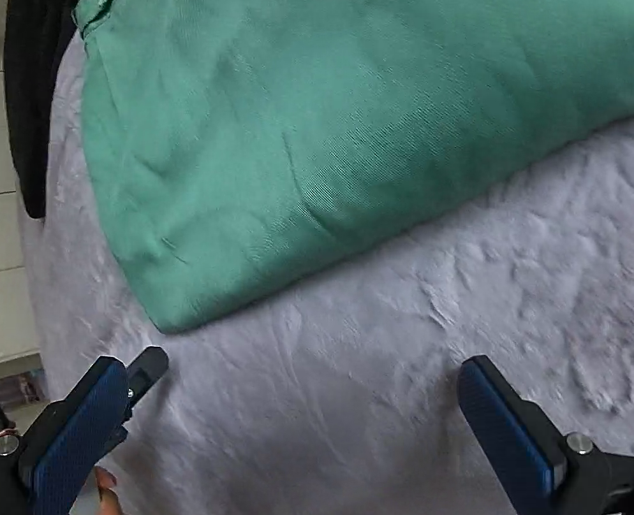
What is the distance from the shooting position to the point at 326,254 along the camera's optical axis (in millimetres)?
143

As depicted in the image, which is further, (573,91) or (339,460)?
(339,460)

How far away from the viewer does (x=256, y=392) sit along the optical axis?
0.197 metres

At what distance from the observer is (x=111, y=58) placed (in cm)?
23.3

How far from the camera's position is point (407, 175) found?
107 millimetres

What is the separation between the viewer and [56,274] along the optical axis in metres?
0.449

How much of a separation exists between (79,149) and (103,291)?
137 mm

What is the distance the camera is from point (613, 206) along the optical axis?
83 millimetres

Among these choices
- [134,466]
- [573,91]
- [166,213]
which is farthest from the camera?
[134,466]

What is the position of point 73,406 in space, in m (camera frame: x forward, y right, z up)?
(0.078, -0.060, -0.038)

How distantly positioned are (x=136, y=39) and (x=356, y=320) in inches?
8.84

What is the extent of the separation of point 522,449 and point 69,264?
1.514 feet

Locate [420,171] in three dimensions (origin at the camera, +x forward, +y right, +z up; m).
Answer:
(0.105, 0.029, 0.024)

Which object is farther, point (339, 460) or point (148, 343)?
point (148, 343)

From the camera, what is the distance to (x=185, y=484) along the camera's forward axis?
0.935 ft

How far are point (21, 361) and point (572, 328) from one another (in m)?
1.935

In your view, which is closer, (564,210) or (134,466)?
(564,210)

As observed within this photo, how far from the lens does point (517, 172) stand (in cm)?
10.1

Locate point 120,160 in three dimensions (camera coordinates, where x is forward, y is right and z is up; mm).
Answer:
(236, -132, 65)

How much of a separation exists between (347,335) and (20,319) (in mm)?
1834

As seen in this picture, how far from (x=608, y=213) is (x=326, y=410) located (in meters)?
0.136

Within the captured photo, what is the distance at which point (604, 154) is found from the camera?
8.3 cm

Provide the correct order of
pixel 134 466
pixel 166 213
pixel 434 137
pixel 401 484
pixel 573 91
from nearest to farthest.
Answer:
pixel 573 91 < pixel 434 137 < pixel 401 484 < pixel 166 213 < pixel 134 466
